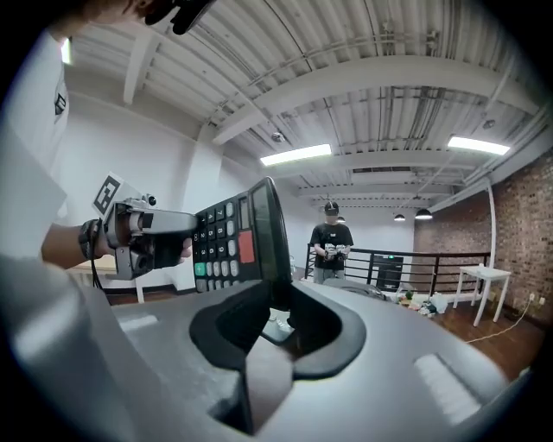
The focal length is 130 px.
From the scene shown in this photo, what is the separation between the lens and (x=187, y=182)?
5.827ft

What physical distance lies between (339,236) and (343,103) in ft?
6.01

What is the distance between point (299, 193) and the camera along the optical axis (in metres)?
5.17

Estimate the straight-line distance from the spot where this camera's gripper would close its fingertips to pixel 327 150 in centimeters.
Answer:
197.3

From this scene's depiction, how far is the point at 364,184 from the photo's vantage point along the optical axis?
3880 mm

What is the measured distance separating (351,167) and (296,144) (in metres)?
1.26

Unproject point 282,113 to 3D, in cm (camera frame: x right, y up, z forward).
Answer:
(2.8, 164.7, 173.2)

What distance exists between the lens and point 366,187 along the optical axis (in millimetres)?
3839

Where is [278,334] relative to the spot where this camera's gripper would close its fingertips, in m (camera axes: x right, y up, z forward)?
(0.000, -0.466, 0.360)

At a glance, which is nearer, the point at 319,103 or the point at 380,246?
the point at 319,103

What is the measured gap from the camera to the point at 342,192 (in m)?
4.30

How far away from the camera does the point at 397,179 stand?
2.46 meters

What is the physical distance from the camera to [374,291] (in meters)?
0.73

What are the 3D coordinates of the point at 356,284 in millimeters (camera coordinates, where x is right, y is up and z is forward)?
(584, -512, 857)

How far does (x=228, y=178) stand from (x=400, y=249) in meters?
6.97

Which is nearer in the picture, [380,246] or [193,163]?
[193,163]

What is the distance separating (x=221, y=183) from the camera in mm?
2572

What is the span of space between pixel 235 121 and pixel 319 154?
1344mm

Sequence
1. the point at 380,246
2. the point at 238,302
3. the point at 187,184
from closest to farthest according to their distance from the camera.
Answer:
the point at 238,302, the point at 187,184, the point at 380,246

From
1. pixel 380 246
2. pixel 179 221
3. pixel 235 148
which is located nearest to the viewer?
pixel 179 221

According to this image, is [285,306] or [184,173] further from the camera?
[184,173]

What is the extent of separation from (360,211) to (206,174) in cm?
613.6

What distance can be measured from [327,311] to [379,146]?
3169 mm

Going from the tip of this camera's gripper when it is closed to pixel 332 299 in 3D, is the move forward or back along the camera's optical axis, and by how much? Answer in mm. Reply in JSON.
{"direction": "back", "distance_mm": 32}

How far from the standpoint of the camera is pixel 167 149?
1594 millimetres

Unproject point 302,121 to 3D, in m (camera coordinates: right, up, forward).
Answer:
(0.373, 1.603, 1.855)

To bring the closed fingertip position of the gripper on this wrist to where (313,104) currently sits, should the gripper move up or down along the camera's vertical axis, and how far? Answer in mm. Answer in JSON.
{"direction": "up", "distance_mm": 1687}
